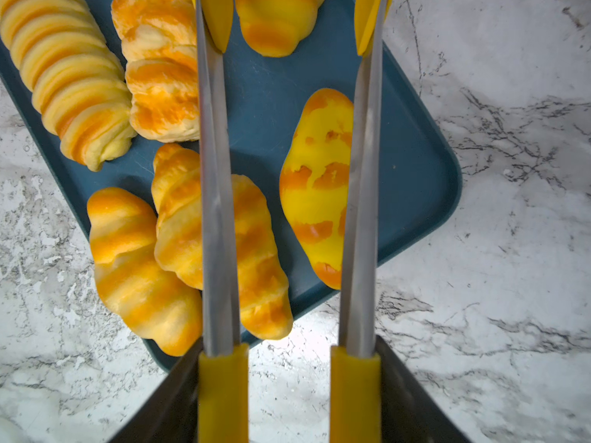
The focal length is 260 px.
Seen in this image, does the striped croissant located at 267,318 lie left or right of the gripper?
left
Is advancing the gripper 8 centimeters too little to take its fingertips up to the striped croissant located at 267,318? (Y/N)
N
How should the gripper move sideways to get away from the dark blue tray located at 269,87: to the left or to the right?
right
